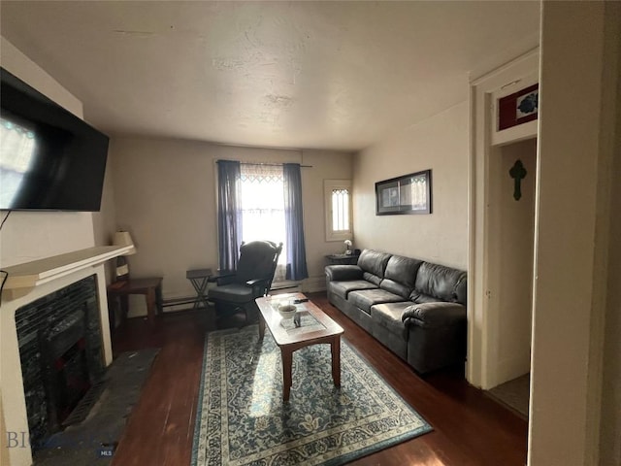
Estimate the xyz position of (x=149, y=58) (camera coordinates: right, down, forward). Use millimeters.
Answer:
(-1121, -1216, 1807)

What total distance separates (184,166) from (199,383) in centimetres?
296

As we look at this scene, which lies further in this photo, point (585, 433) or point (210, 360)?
point (210, 360)

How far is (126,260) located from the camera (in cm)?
363

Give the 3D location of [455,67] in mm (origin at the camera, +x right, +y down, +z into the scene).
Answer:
(1122, -1280, 2002)

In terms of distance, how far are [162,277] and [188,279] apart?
41cm

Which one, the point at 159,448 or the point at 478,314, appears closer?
the point at 159,448

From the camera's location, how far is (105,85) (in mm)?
2162

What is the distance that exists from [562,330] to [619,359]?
0.21 ft

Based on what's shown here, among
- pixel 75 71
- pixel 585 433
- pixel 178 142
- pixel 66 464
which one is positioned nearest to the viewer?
pixel 585 433

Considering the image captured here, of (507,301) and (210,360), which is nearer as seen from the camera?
(507,301)

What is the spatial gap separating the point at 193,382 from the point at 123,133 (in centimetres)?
321

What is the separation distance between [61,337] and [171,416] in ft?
3.25

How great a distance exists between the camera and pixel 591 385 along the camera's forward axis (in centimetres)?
37

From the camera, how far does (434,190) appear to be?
120 inches

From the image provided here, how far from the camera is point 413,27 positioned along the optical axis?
1556 millimetres

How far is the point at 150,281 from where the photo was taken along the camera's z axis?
3484mm

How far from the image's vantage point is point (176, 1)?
1.34 meters

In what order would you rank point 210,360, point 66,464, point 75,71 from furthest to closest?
point 210,360 > point 75,71 > point 66,464

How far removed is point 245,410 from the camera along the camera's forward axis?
1.89m

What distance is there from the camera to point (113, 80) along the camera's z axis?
6.80 feet

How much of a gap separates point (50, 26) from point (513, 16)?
267 centimetres

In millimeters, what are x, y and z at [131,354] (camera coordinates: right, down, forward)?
(-1839, 1251, 2658)
